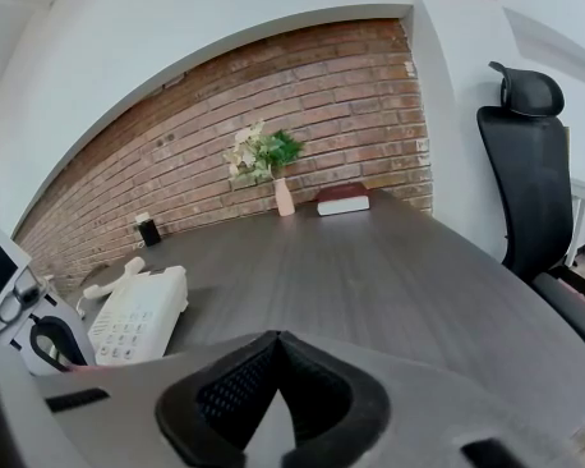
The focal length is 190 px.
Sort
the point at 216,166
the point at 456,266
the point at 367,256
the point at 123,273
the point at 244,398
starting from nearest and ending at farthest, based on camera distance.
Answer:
the point at 244,398, the point at 456,266, the point at 367,256, the point at 123,273, the point at 216,166

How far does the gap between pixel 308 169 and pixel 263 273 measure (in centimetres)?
51.6

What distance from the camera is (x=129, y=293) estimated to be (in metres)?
0.255

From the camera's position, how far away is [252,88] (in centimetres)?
63.6

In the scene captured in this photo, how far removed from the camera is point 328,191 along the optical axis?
678 mm

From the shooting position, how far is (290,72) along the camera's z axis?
0.603m

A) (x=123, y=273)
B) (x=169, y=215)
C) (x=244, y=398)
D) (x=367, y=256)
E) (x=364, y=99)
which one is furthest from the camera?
(x=169, y=215)

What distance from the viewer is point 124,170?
79.3 centimetres

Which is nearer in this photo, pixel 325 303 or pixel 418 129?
pixel 325 303

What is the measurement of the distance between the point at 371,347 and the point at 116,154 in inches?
51.06

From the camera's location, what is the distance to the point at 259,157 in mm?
578

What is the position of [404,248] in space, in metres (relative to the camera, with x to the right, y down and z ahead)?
(0.199, 0.025, 0.321)

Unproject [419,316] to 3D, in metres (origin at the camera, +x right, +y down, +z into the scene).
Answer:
(0.144, 0.092, 0.188)

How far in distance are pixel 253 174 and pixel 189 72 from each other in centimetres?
58.6

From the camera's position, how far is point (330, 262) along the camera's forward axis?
338 millimetres

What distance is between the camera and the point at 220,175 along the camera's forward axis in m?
0.775

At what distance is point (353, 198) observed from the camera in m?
0.543

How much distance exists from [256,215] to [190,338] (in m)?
0.614

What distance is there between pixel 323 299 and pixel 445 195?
2.300 ft

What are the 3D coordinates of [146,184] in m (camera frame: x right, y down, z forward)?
(-0.741, -0.256, 0.815)

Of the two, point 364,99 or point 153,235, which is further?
point 153,235

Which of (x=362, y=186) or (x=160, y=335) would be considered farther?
(x=362, y=186)

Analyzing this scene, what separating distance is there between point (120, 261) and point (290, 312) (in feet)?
2.918
